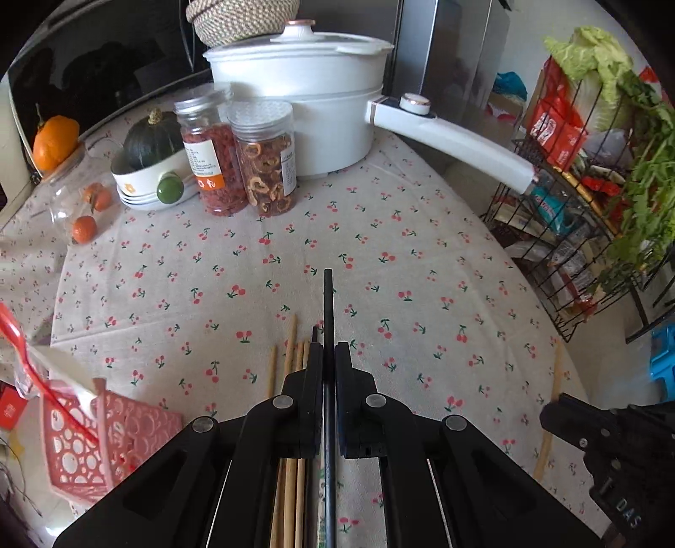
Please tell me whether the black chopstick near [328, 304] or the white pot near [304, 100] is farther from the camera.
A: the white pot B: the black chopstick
A
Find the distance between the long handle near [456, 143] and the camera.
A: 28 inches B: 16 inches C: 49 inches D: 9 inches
D
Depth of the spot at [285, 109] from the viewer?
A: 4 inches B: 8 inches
B
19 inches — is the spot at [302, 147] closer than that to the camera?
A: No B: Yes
B
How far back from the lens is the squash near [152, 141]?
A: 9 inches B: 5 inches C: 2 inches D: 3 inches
A
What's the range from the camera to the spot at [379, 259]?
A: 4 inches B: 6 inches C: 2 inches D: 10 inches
D
